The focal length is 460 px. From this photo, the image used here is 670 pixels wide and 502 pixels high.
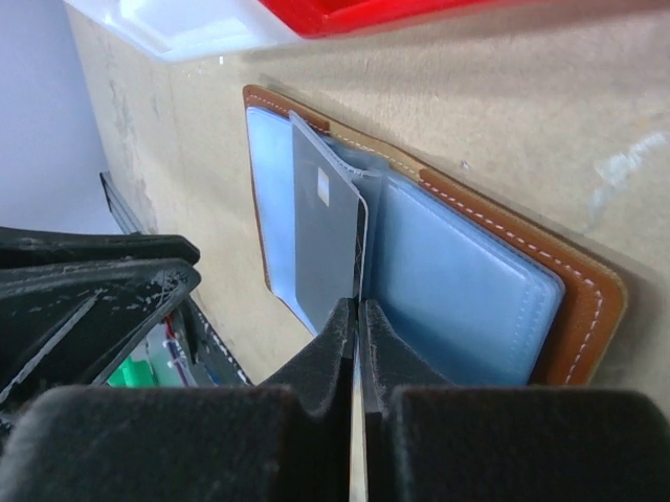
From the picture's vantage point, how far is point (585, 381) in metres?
0.091

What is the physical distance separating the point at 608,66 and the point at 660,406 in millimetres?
66

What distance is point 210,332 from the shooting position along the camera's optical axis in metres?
0.399

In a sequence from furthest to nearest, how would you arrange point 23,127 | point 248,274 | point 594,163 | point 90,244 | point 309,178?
1. point 23,127
2. point 248,274
3. point 90,244
4. point 309,178
5. point 594,163

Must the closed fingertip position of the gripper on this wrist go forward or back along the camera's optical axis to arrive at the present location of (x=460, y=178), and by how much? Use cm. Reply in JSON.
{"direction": "back", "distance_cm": 3.6}

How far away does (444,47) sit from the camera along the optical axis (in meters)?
0.106

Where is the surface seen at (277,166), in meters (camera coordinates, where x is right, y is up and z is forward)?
(-0.021, 0.032, 0.174)

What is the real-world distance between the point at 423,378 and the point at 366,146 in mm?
77

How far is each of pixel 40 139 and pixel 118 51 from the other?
344 mm

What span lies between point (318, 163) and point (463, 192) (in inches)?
2.06

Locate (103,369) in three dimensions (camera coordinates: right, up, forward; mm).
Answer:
(-89, -46, 180)

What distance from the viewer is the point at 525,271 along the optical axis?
9.2 centimetres

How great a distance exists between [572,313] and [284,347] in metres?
0.193

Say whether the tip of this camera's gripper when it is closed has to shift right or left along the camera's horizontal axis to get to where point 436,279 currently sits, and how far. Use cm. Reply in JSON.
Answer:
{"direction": "right", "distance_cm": 1.9}

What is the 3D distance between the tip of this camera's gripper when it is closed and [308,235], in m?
0.034

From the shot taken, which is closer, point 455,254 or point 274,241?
point 455,254

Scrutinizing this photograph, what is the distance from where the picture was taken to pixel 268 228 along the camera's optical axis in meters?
0.198

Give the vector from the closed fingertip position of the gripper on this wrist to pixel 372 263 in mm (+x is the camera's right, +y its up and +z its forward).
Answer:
(4, 14, -9)

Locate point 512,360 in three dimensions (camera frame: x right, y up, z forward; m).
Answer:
(0.040, -0.025, 0.099)

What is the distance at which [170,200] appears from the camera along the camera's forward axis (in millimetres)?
395

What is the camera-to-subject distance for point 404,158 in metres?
0.125

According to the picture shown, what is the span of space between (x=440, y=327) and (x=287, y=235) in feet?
0.276

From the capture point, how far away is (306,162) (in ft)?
0.502

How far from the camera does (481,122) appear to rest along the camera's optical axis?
0.103 metres

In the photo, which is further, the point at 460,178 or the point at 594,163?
the point at 460,178

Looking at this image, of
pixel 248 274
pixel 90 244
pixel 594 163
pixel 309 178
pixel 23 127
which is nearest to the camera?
pixel 594 163

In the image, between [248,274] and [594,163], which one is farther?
[248,274]
